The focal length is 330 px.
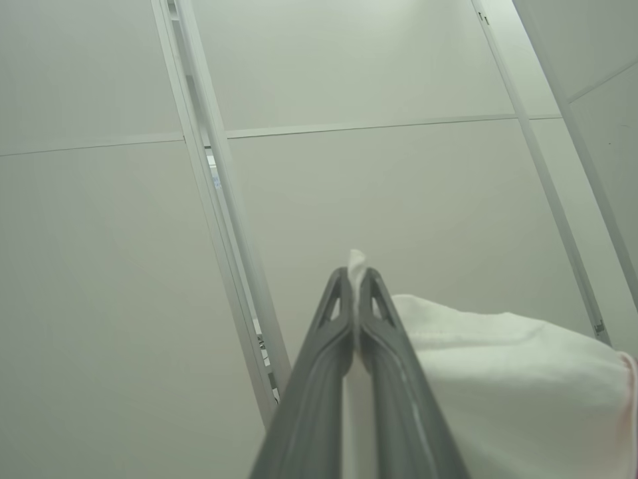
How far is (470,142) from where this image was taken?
88.9cm

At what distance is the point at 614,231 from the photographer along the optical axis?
0.881m

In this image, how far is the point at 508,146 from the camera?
0.939 metres

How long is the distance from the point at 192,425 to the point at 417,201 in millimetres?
647

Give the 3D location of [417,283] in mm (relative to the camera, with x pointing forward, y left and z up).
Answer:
(763, -235, -104)

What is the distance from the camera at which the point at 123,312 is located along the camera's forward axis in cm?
57.4

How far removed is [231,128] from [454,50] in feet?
2.379

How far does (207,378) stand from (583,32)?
1.137 m

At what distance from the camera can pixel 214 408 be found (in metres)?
0.584

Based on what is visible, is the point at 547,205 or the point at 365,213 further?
the point at 547,205

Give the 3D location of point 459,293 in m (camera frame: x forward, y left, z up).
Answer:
(0.792, -0.352, -0.137)

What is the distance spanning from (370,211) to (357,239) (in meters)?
0.077

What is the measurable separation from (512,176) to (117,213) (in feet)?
3.258

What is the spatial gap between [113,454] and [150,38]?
2.434 feet

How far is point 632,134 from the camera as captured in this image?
648 mm

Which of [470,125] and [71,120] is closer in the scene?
[71,120]

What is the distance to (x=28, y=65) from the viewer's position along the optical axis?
603mm

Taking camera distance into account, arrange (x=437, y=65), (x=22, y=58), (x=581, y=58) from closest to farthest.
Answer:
(x=22, y=58) → (x=581, y=58) → (x=437, y=65)

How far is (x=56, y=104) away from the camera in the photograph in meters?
0.604

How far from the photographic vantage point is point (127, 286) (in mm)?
584

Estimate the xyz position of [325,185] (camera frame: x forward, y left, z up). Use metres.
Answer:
(0.729, -0.015, 0.119)

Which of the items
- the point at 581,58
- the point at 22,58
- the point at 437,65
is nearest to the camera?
the point at 22,58
